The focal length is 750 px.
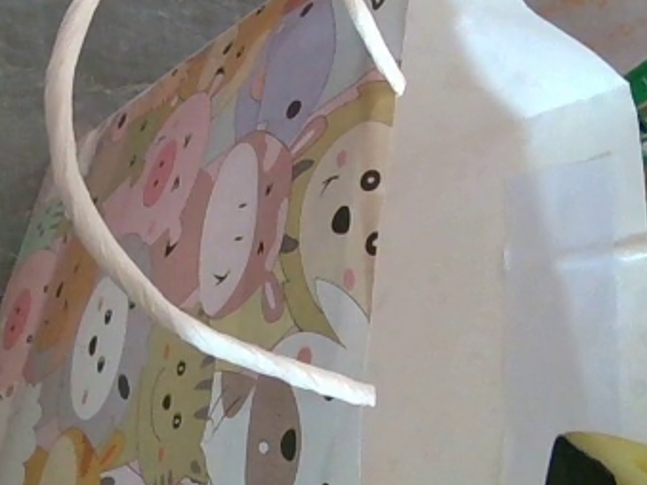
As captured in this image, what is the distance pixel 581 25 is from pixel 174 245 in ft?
2.09

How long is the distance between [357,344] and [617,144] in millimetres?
154

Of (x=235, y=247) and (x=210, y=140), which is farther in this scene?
(x=210, y=140)

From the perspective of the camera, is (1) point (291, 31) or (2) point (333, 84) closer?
(2) point (333, 84)

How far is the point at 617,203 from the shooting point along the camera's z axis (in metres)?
0.26

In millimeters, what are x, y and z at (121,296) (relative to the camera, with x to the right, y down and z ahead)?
(-70, 19, 255)

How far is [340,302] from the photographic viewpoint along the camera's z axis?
16.6cm

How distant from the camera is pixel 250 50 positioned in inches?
9.75

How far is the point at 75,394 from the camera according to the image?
0.26 metres

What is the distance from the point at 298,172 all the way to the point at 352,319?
0.05 metres

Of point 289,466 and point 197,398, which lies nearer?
point 289,466

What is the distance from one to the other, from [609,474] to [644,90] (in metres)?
0.40

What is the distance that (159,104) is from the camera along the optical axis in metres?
0.30

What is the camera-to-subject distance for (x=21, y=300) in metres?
0.34

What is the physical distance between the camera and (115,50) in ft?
1.46

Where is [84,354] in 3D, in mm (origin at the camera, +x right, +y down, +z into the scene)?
(-85, 40, 263)

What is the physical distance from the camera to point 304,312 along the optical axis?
6.89 inches

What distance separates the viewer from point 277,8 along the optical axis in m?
0.25

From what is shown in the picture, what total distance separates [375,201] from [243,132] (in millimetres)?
71

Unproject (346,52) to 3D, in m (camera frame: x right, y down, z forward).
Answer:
(0.006, -0.051, 0.200)

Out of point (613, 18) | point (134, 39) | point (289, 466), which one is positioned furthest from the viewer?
point (613, 18)

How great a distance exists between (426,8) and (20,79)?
0.862 ft

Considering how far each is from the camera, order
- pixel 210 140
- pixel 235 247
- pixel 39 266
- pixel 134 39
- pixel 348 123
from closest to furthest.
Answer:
pixel 348 123, pixel 235 247, pixel 210 140, pixel 39 266, pixel 134 39
